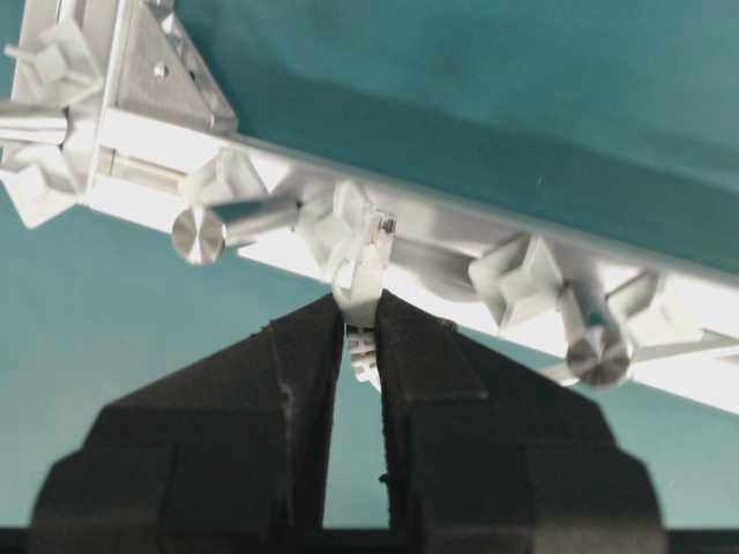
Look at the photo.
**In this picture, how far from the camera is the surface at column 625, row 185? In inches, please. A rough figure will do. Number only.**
8

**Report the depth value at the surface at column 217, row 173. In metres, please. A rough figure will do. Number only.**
0.20

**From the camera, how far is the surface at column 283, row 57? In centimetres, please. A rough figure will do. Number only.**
23

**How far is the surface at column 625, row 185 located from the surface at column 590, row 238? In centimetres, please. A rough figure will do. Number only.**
2

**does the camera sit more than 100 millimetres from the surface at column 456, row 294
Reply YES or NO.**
YES

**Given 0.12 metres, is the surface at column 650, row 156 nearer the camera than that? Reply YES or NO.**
NO

